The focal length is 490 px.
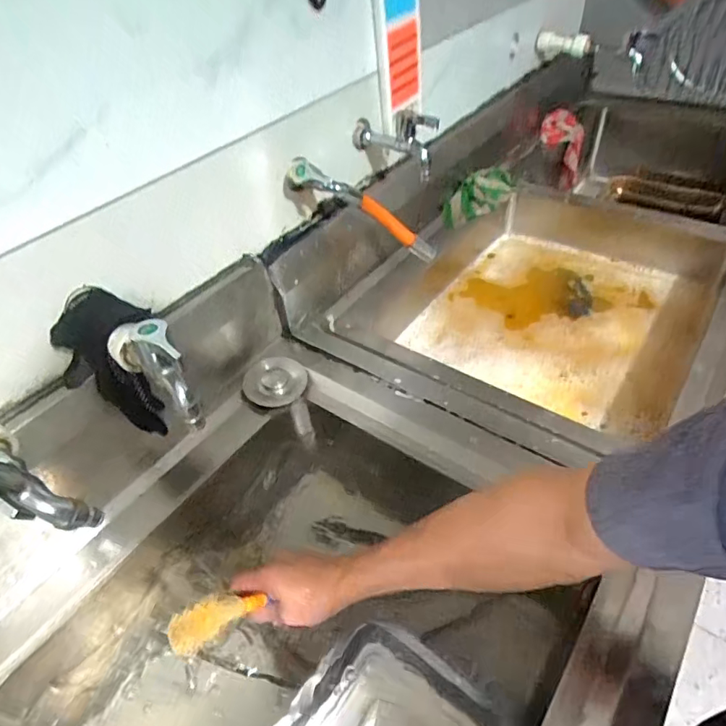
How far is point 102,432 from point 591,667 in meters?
0.590

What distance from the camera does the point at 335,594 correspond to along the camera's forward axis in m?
0.503

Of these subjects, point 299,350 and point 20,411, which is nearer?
point 20,411

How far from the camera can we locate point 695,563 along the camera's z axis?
0.278 m

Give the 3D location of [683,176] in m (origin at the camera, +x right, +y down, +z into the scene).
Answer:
(0.799, -0.464, 1.228)

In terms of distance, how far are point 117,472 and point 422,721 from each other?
1.543 feet

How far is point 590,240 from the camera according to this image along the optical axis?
98.9 cm

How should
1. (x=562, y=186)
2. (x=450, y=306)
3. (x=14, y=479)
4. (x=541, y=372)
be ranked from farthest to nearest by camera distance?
(x=562, y=186)
(x=450, y=306)
(x=541, y=372)
(x=14, y=479)

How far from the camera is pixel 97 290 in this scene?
505 millimetres

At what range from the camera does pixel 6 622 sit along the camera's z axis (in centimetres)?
47.7

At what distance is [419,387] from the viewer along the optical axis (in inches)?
25.25

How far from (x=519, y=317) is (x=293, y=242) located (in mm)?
424

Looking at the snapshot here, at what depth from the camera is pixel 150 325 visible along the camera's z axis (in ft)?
1.277

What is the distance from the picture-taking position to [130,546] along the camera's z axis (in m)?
0.571

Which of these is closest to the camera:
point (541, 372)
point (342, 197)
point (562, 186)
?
point (342, 197)

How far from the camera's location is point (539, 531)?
1.275ft

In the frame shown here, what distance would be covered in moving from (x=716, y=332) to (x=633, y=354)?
121 mm

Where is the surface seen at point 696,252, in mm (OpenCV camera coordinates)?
(639, -212, 944)

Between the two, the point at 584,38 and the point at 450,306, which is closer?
the point at 450,306

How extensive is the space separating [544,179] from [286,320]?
0.852 m

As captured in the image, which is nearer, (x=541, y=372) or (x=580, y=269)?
(x=541, y=372)

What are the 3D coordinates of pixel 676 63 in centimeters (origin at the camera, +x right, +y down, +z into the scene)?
(79.6, -76.1, 125.1)

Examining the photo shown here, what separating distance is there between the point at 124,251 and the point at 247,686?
47.2cm
